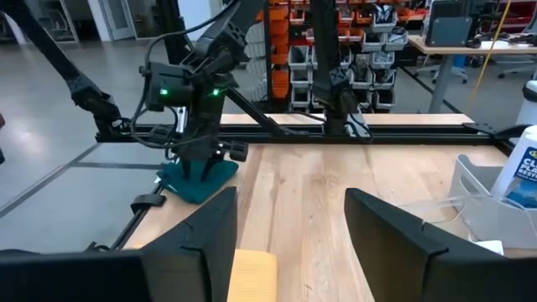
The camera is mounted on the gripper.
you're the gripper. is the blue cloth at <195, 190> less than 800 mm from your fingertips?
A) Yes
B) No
A
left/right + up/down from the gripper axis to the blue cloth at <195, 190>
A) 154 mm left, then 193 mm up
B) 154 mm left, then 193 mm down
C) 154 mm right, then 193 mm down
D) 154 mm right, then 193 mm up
B
